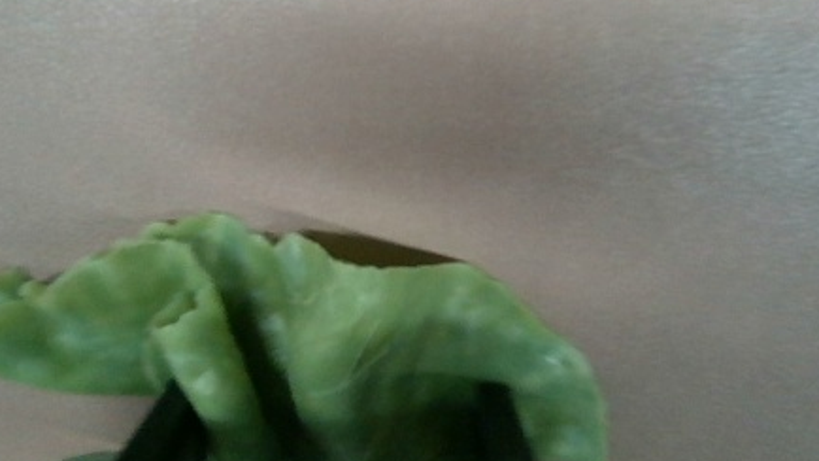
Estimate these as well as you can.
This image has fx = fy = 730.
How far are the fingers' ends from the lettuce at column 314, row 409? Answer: Around 3.8 cm to the lettuce at column 314, row 409.
